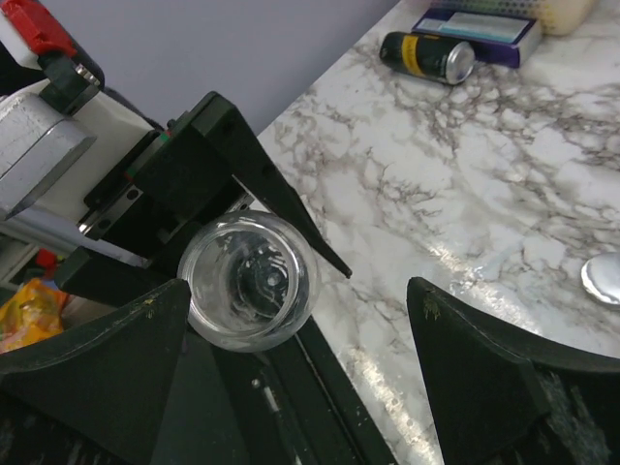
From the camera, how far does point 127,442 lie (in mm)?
98

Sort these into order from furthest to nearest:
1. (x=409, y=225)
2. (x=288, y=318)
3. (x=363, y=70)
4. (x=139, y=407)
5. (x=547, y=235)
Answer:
(x=363, y=70) → (x=409, y=225) → (x=547, y=235) → (x=288, y=318) → (x=139, y=407)

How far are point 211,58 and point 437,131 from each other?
41.9cm

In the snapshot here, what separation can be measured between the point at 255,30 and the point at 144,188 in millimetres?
603

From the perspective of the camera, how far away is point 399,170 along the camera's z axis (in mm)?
545

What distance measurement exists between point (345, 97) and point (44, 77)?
598 mm

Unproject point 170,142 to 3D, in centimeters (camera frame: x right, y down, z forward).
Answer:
(-6.8, -4.4, 18.1)

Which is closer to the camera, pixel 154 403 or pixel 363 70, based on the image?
pixel 154 403

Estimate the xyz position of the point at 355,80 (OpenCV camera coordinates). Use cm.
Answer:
(7.7, -27.9, 68.9)

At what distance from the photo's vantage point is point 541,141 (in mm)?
453

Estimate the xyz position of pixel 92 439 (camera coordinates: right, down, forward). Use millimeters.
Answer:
(-49, 45, 83)

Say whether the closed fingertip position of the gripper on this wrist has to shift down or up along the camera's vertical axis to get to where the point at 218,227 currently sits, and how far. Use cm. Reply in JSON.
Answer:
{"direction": "up", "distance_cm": 2.3}

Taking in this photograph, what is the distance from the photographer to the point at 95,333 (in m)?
0.090

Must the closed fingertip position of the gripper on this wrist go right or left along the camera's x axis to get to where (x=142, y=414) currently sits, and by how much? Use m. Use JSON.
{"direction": "left", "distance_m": 0.042}

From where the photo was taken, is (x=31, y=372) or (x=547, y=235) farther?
(x=547, y=235)

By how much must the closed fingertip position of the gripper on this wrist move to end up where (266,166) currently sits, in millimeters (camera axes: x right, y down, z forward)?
(-18, -56, 55)

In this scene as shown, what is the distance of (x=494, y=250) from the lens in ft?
1.396

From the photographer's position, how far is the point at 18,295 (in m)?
0.803

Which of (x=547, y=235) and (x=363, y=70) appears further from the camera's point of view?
(x=363, y=70)

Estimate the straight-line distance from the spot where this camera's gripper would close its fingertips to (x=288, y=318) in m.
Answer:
0.032

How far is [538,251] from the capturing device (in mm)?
401

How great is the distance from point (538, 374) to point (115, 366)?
0.092 meters

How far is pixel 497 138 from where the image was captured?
0.487 m

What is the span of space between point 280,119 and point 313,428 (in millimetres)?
557

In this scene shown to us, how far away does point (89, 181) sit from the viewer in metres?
0.177

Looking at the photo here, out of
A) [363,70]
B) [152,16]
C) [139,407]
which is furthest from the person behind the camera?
[363,70]

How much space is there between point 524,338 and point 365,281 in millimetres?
413
